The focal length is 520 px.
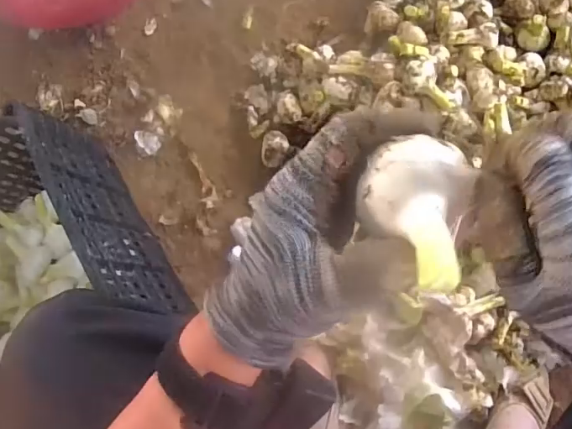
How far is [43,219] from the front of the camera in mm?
711

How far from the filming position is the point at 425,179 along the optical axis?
0.210 m

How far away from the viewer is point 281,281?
218 millimetres

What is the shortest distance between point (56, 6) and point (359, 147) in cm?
78.6

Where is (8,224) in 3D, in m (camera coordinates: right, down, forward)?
(-0.389, -0.001, 0.647)

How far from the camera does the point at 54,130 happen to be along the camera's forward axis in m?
0.621

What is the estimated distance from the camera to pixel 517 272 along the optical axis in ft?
0.652

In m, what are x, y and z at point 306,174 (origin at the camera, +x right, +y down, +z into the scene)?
(0.009, -0.017, 0.224)

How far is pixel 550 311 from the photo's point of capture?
18.7 centimetres

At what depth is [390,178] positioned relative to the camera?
21.5cm

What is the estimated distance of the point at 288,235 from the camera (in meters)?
0.220

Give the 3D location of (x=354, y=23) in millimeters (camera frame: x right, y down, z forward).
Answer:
(88, -280, 717)

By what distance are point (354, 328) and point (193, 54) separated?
47.2 centimetres

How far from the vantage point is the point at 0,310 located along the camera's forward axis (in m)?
0.641
